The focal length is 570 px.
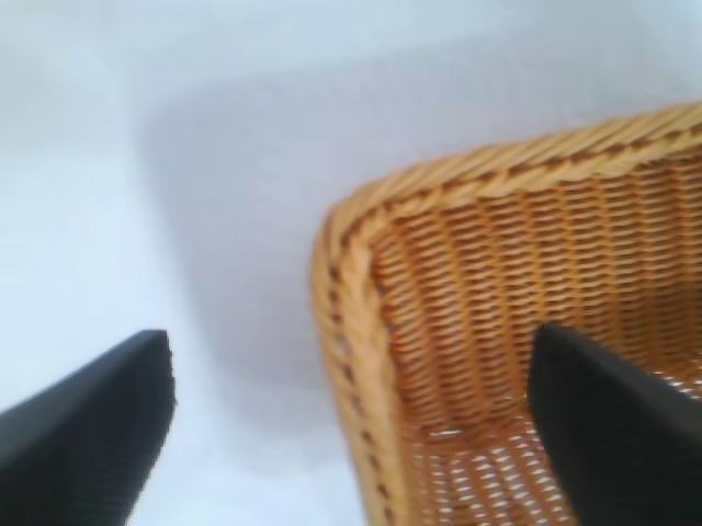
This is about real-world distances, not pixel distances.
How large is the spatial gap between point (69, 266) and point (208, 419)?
98 millimetres

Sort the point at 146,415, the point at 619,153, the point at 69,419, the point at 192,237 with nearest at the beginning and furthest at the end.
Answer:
1. the point at 69,419
2. the point at 146,415
3. the point at 619,153
4. the point at 192,237

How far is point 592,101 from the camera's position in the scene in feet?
0.931

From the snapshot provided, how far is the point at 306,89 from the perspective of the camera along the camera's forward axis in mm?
256

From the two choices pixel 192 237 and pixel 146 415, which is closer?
pixel 146 415

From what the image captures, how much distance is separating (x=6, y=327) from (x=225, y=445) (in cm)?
11.5

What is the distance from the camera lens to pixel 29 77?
233 mm

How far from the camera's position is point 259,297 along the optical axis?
0.896 feet

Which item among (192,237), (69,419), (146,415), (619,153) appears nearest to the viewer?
(69,419)

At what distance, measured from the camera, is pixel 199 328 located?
10.64 inches

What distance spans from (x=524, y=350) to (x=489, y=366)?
20 millimetres

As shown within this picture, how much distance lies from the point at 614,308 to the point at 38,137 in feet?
0.929

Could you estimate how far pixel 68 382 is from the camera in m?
0.094

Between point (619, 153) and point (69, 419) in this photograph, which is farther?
point (619, 153)

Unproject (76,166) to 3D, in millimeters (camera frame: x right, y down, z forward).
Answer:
(-120, -35, 244)

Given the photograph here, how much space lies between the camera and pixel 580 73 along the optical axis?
0.917 ft

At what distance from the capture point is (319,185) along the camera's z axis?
10.51 inches

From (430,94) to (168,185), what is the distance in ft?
0.418

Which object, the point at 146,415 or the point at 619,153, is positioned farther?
the point at 619,153

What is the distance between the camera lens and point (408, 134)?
10.61 inches

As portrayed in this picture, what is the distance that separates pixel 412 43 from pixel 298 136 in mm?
68

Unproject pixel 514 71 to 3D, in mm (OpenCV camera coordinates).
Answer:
(75, -85, 273)

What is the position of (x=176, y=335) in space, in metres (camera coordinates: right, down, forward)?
(-0.086, 0.041, 0.269)
